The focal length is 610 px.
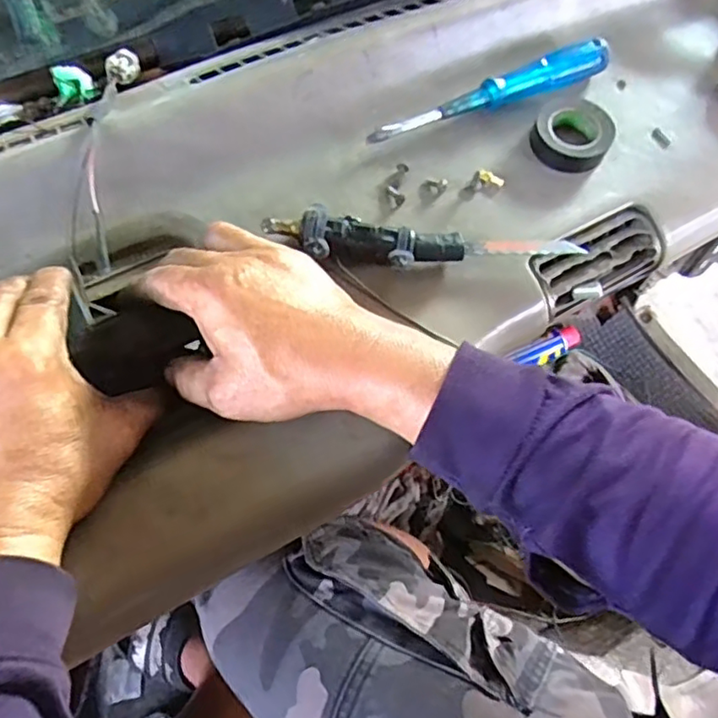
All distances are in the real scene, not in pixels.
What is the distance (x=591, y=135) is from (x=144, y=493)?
371 mm

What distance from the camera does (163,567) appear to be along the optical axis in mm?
325

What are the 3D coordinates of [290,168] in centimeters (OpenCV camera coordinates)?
(-4.7, -13.0, 41.6)

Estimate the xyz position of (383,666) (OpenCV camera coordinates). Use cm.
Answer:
(1.5, 19.4, 38.5)

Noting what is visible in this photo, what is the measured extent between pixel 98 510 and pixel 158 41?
36.0cm

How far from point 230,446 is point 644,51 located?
1.405 feet

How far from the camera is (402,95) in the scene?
44.3cm

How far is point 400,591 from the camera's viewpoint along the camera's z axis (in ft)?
1.37

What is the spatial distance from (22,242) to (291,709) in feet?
1.10

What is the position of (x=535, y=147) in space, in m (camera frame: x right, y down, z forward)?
(0.122, -0.146, 0.423)

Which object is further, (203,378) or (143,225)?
(143,225)

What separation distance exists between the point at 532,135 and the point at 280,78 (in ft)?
0.58

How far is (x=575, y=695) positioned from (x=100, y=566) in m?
0.31

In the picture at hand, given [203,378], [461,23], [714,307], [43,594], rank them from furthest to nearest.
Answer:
[714,307] > [461,23] > [203,378] > [43,594]

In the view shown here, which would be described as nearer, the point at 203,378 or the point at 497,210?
the point at 203,378

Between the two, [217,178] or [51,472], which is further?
[217,178]

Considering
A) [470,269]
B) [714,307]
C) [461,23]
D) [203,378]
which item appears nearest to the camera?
[203,378]

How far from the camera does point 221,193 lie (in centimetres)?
40.3

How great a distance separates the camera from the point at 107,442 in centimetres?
31.6

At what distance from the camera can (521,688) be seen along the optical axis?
38.9 cm

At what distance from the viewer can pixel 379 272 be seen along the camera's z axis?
38.7 cm

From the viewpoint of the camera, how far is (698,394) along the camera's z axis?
991 millimetres

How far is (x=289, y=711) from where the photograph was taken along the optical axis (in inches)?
15.37
